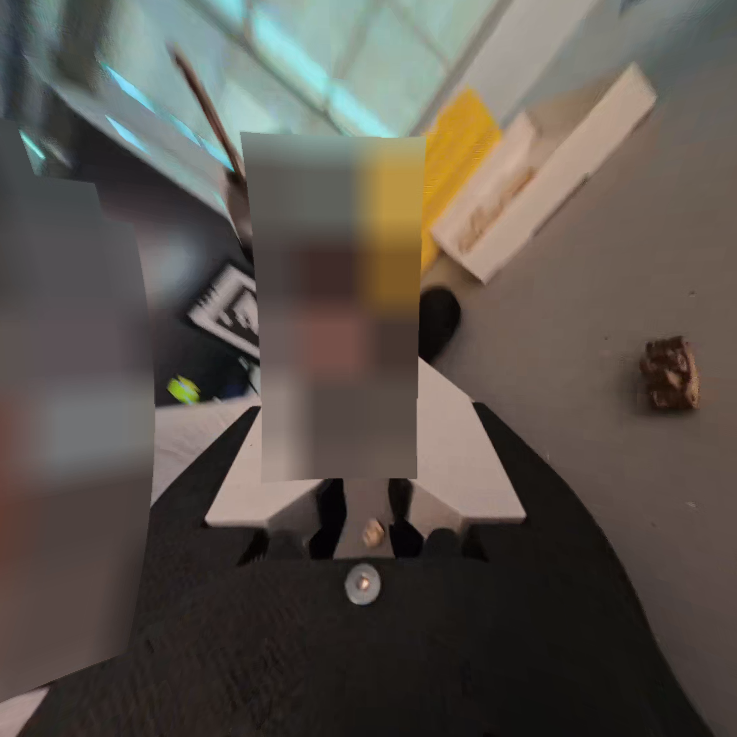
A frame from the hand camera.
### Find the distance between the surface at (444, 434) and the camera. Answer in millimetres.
84

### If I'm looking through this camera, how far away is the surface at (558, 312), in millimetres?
200

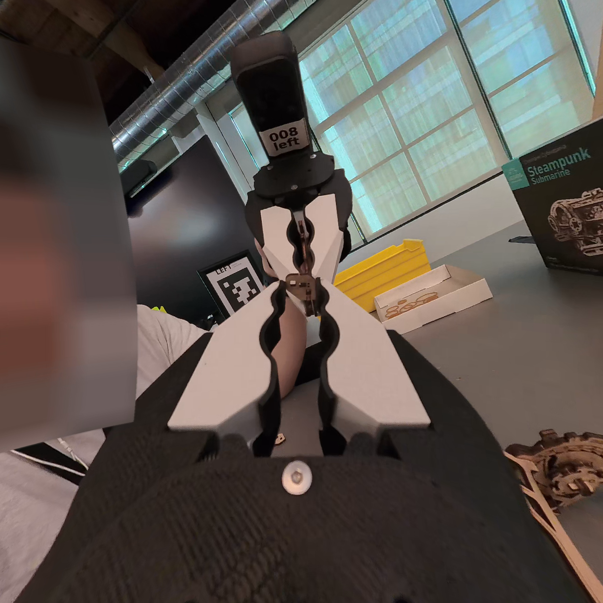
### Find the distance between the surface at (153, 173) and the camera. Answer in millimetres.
1604

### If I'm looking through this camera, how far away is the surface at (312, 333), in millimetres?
715

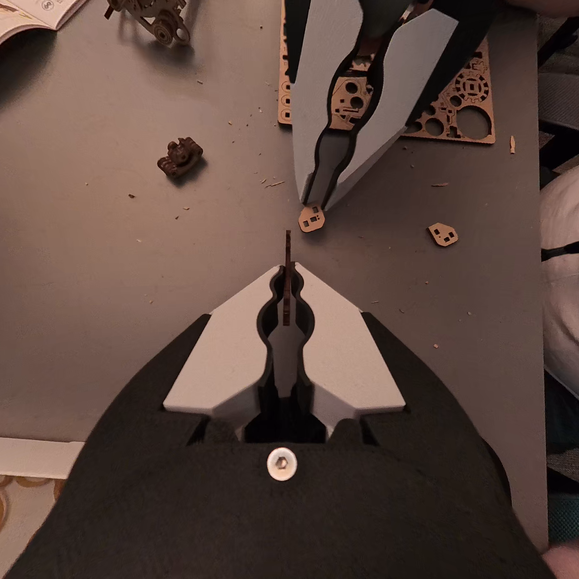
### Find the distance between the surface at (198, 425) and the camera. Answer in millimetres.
61

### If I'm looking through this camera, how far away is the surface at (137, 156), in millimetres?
184

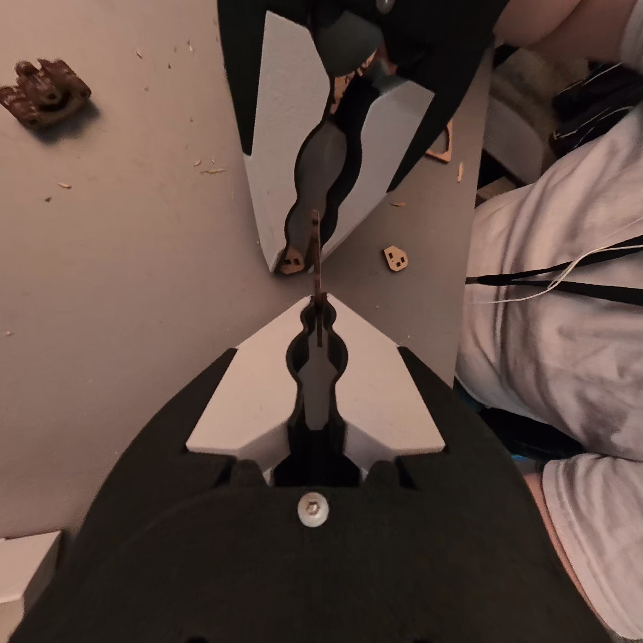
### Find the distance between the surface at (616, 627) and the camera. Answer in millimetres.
183

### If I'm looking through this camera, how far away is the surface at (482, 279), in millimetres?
312

